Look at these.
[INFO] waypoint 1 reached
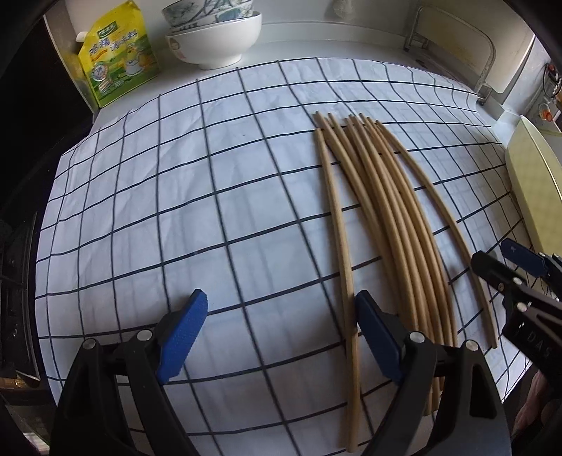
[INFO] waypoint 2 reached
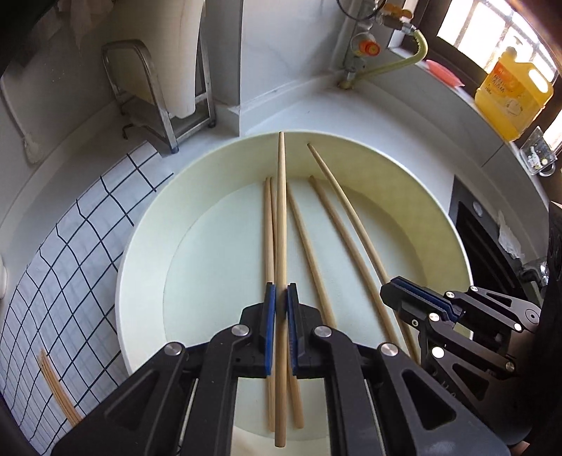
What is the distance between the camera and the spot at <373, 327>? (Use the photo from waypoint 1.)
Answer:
8.6cm
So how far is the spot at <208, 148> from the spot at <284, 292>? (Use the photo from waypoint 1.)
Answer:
12.7cm
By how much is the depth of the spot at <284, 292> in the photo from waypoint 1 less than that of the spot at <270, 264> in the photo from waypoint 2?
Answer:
6.1cm
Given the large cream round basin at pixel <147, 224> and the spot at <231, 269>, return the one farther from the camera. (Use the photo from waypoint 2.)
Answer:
the spot at <231, 269>
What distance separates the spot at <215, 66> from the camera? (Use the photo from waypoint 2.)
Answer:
20.0cm
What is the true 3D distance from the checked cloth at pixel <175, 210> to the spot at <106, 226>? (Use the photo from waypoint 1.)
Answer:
7.1cm
